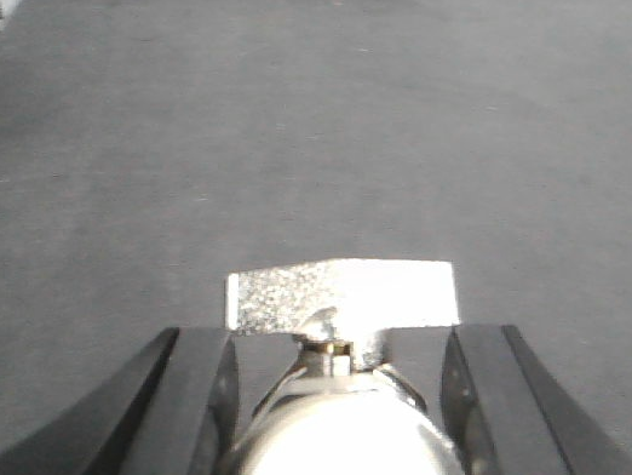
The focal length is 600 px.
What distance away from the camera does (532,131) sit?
0.60 meters

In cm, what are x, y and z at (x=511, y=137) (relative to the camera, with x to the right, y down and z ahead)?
(19.7, -10.0, 59.3)

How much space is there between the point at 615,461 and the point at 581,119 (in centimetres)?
60.9

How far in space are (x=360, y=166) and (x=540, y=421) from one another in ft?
1.56

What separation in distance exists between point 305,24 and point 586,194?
0.39 metres

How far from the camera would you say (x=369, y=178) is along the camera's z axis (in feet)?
1.79

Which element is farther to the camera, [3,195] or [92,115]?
[92,115]

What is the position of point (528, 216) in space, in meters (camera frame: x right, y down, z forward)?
(0.186, -0.019, 0.521)

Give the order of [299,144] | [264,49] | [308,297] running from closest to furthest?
[308,297]
[299,144]
[264,49]

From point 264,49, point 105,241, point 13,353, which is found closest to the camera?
point 13,353

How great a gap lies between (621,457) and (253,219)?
440 millimetres

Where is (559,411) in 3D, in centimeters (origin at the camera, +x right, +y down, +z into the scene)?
(3.6, 2.6, 9.1)

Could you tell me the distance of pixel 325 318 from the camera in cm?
11.8

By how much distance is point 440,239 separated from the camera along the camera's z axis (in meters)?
0.50

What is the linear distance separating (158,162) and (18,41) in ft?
0.92

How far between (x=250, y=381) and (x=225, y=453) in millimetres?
271

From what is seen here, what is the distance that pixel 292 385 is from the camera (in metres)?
0.11

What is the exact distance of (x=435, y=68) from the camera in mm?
673

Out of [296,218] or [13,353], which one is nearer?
[13,353]

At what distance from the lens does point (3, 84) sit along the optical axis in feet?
2.05

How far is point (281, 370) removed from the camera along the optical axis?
0.37 m

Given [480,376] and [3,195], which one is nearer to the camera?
[480,376]

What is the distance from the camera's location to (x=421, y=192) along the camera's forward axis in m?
0.54
